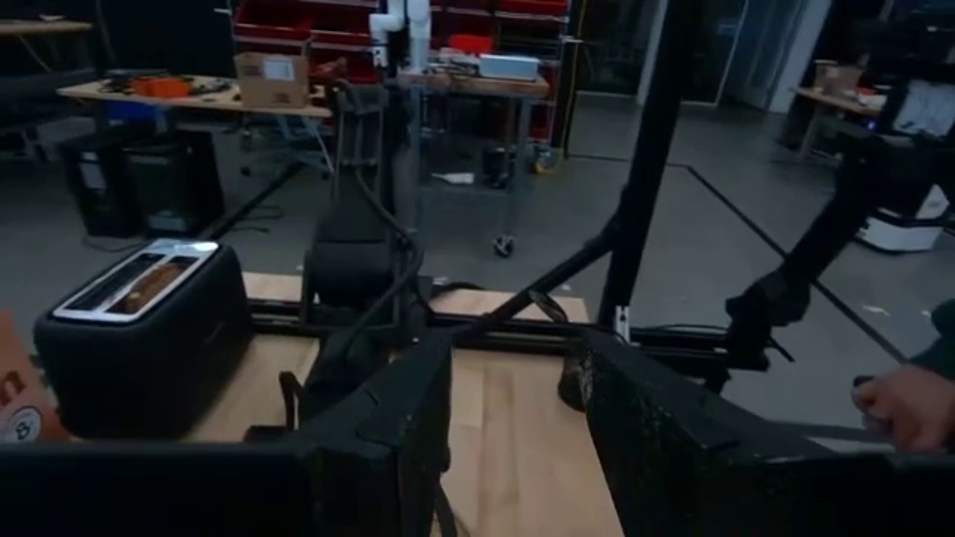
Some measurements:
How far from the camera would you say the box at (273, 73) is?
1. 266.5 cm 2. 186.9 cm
1. 266.5 cm
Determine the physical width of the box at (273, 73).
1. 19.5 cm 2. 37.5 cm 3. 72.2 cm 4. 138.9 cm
2. 37.5 cm
